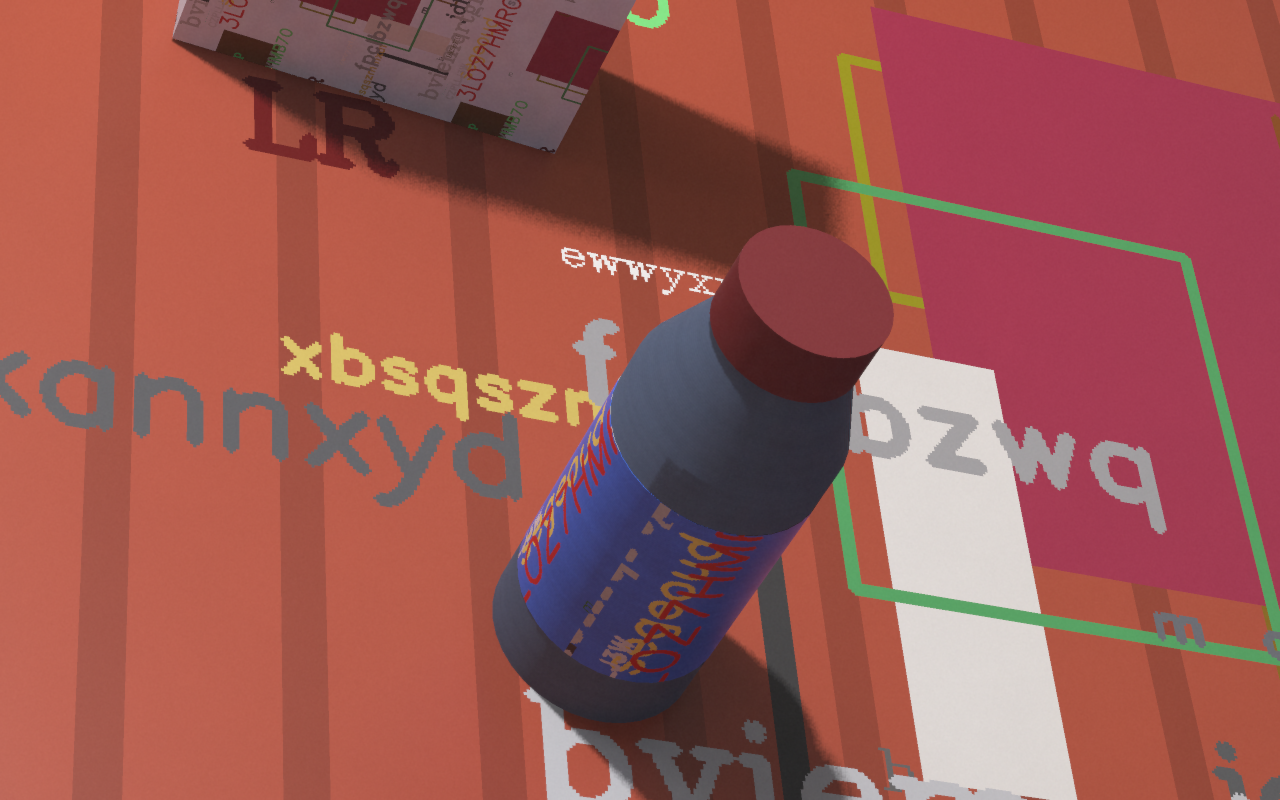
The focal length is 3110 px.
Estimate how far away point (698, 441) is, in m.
0.55
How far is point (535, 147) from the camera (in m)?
0.70
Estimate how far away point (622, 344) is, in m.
0.68
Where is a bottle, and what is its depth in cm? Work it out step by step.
Position in the image: (693, 479)
Opposite edges: (602, 407), (792, 538)
Size in the image = √((792 - 602)² + (538 - 407)²) = 231 px
Real size ≈ 4.3 cm
Depth = focal length × real size / size in the image = 3110 × 4.3 / 231 = 57.9 cm
